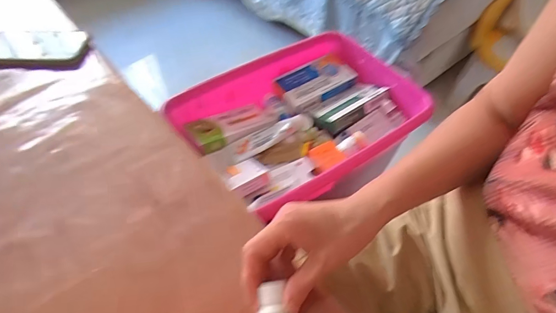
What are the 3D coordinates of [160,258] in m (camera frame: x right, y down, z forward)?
(-0.118, 0.102, 0.343)

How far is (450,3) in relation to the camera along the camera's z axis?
31.08 inches

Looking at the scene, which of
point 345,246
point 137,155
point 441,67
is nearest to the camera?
point 345,246

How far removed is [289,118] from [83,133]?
0.999 feet

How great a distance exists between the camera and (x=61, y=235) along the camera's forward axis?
1.194 feet

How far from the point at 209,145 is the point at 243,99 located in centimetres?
13.2

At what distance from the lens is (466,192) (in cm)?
36.3

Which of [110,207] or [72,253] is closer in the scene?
[72,253]

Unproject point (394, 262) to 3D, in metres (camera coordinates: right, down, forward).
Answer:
(0.134, 0.121, 0.391)

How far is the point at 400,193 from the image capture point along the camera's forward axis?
314mm

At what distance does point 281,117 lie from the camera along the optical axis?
1.971 feet

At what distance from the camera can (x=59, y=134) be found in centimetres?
44.5

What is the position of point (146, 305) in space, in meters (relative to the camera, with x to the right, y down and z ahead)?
(-0.123, 0.139, 0.321)

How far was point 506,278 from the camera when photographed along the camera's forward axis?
299 mm

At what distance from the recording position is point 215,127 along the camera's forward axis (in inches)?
22.34

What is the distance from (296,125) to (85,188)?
12.74 inches

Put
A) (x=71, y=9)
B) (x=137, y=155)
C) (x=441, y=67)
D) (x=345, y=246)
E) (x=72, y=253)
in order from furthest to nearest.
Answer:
(x=71, y=9)
(x=441, y=67)
(x=137, y=155)
(x=72, y=253)
(x=345, y=246)

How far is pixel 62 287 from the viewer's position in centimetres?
33.0

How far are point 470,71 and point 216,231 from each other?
37.12 inches

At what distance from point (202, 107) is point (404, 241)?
382 mm

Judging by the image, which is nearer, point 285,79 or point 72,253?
point 72,253

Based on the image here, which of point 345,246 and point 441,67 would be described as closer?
point 345,246

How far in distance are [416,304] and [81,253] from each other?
1.207 ft
